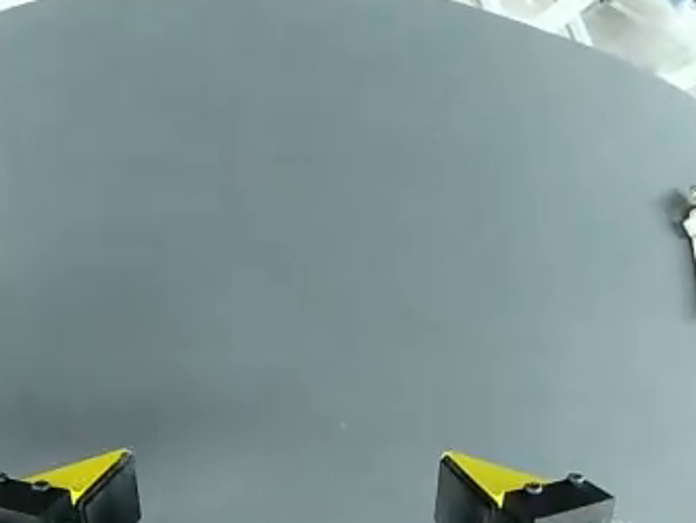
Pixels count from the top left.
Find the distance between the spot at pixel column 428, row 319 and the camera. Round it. 29 cm.
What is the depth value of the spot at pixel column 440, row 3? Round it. 35 cm.
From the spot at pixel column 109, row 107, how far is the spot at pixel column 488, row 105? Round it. 29 cm.
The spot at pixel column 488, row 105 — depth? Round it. 34 cm.
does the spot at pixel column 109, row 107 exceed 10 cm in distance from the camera Yep.
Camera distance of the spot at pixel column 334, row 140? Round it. 29 cm.
